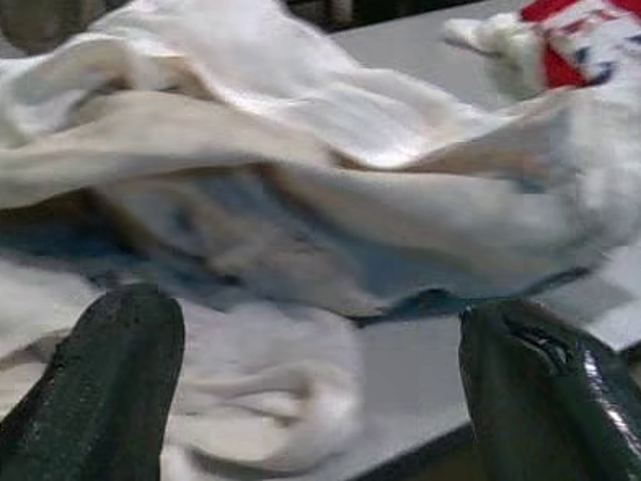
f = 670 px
- What is the direct line distance between the spot at pixel (310, 170) and the spot at pixel (320, 454), in centimeters?
- about 11.1 cm
- What is the direct line distance between the spot at pixel (260, 7) and the spot at pixel (292, 449), in centimeters?
- about 28.0 cm
- What is the direct line distance between the spot at pixel (423, 129) and the spot at pixel (150, 408), in centimeters?
- about 27.5 cm
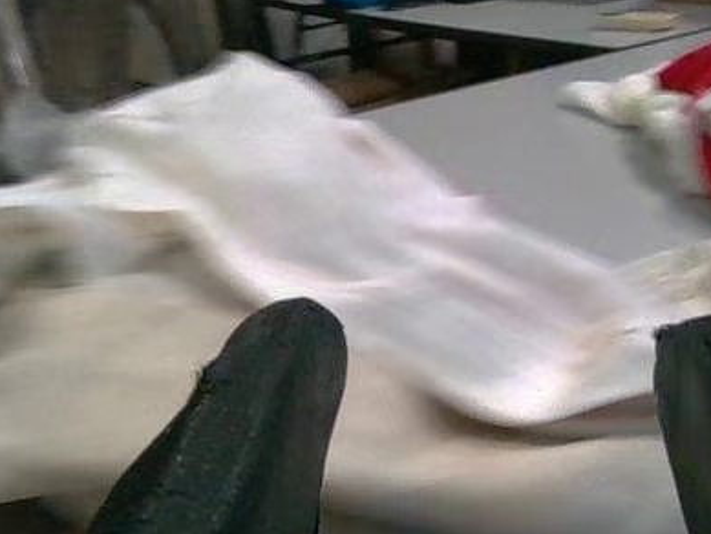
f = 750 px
- What is the direct line distance between the spot at pixel (309, 154) and the spot at pixel (466, 286), in centimeters?
- about 8.9 cm
- What is the direct line distance between the spot at pixel (401, 256) and the spot at pixel (419, 311), in centimeters?
- about 2.7 cm
- What is the direct line distance between the spot at pixel (598, 373) and the spot at pixel (275, 147), in centimeters?
- about 15.6 cm
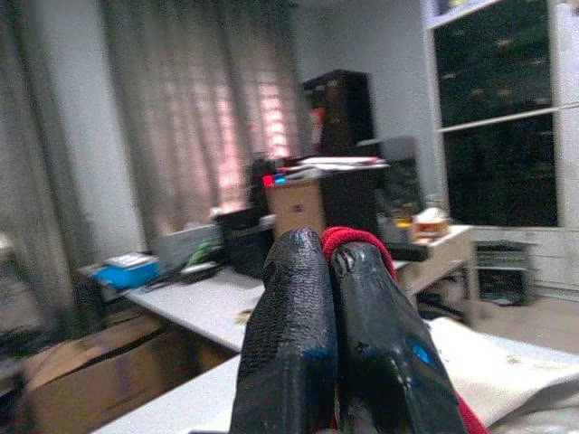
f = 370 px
- What is the direct line distance between the spot at pixel (534, 392) and the spot at pixel (305, 268), in centimeters?
- about 48.2 cm
- What is the direct line distance between the spot at pixel (317, 205) and the spot at pixel (538, 382), in centimeters?
- about 69.6 cm
- What is the direct line distance between the spot at pixel (319, 277) and the spot at pixel (410, 312), in centimeters?
- about 1.8 cm
